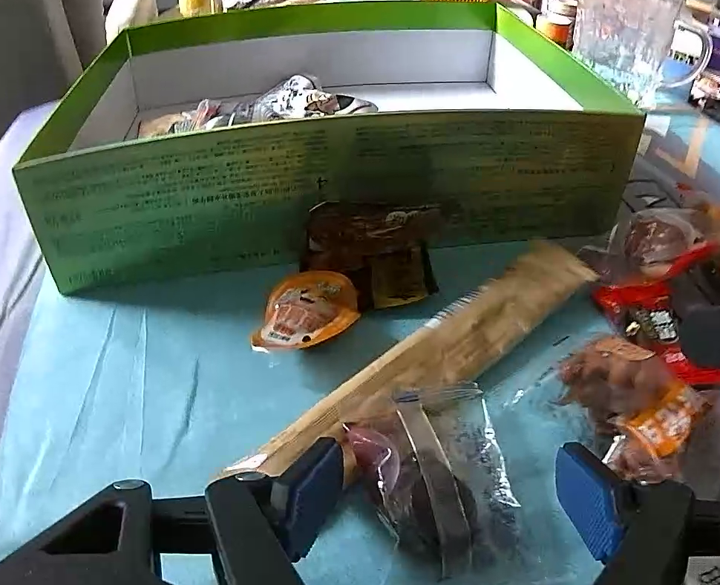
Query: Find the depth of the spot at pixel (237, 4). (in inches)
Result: Estimated at 37.3 in.
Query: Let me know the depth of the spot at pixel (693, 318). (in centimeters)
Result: About 14.1 cm from the camera.
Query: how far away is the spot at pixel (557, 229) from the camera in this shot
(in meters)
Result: 0.256 m, roughly.
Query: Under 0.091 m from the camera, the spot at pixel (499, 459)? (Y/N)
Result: N
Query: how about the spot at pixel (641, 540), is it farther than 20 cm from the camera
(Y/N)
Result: N
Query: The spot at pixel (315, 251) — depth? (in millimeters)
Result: Around 233 mm.
